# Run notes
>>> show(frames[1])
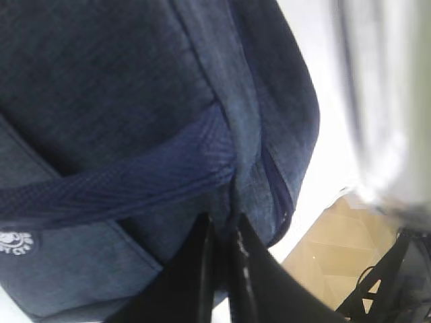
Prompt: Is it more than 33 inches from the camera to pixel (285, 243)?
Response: No.

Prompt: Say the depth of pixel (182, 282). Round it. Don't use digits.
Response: Three inches.

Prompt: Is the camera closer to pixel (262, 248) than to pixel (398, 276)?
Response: Yes.

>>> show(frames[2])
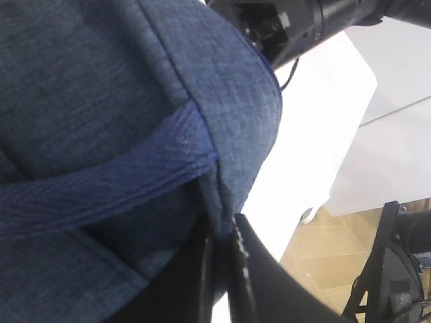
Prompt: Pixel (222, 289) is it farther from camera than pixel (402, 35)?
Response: No.

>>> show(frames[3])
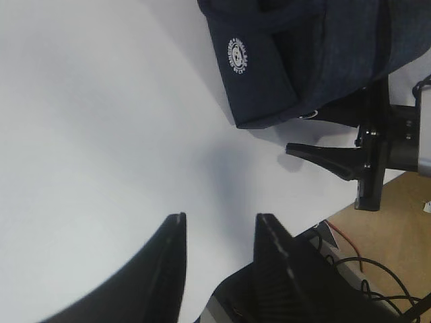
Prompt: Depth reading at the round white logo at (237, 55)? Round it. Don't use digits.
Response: Thirteen inches.

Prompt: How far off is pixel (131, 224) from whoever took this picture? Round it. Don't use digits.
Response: Fourteen inches.

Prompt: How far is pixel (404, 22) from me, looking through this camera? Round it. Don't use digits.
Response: Ten inches.

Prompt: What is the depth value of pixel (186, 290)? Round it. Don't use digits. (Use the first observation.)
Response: Three inches.

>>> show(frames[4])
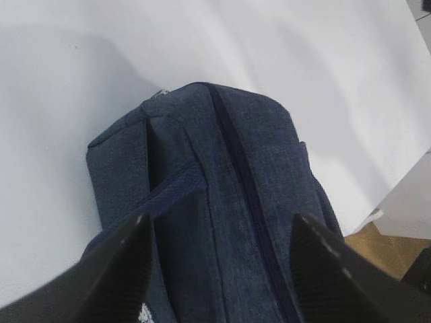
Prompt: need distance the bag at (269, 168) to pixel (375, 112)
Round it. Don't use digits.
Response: Sixteen inches.

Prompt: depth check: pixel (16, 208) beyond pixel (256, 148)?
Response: Yes.

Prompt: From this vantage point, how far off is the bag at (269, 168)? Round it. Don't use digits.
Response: Eight inches.

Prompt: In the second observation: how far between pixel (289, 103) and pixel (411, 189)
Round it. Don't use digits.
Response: Forty inches.

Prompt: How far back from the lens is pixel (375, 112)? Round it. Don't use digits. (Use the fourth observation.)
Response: Twenty-two inches.

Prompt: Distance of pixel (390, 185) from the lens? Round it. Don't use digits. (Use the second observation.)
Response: Fifty-two inches.

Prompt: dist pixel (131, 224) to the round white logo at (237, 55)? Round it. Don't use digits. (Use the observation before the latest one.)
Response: Eight inches.

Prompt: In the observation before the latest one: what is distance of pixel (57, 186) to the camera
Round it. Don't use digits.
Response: Thirteen inches.

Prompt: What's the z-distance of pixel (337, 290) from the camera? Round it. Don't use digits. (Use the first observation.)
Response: Sixty-one inches.

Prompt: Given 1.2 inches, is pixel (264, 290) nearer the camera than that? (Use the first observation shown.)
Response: No.

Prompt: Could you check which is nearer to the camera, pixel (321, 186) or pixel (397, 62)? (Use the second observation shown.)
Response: Pixel (321, 186).

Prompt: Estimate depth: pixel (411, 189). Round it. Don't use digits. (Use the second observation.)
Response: Fifty inches.

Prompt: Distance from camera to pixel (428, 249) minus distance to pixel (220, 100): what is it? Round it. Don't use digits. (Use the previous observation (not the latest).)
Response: Thirty-six inches.

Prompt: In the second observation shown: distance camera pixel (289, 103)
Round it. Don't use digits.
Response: Twenty inches.

